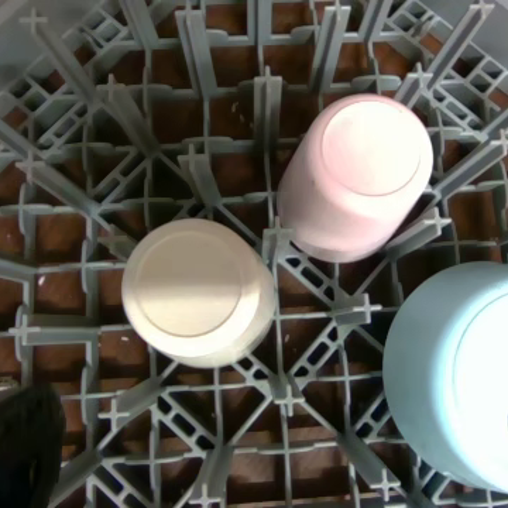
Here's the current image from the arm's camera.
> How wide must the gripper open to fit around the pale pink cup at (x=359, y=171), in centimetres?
Around 5.7 centimetres, I'd say.
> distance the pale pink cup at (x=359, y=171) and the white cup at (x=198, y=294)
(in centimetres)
They're about 8.7 centimetres apart.
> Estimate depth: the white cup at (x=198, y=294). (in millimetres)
Close to 188 millimetres.
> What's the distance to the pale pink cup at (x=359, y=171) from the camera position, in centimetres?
That's 20.1 centimetres.
